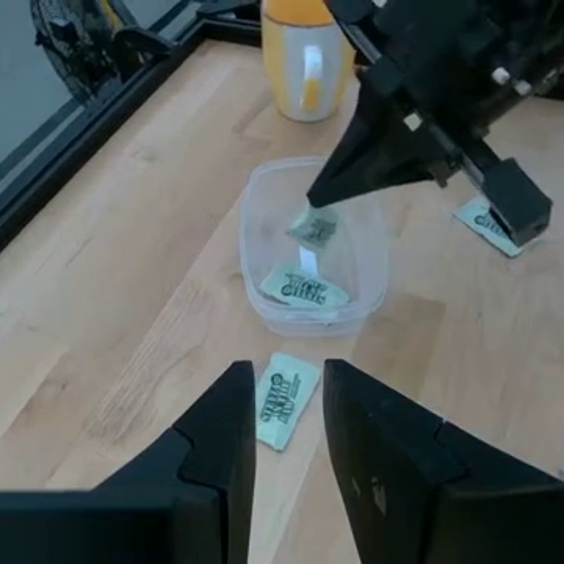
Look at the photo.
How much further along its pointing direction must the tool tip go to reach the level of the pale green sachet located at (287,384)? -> Approx. 190 mm.
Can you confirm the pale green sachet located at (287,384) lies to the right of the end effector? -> Yes.
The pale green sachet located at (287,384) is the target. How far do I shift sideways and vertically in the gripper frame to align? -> 21 mm to the right; 116 mm down.
